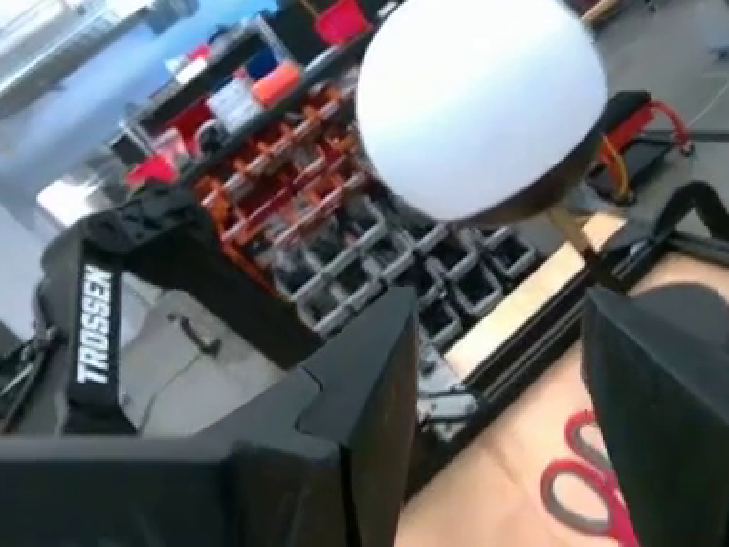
> Assuming grippers parked at each side edge of the image and the closer one picks things up, will the left gripper pick up the red-handled scissors?
(1) yes
(2) no
(2)
> Does the left side of the frame lie nearer to the white globe than the right side does?
(1) no
(2) yes
(1)
> If the camera had to dodge the red-handled scissors, which way should it dodge, left or right?
(1) right
(2) left
(2)
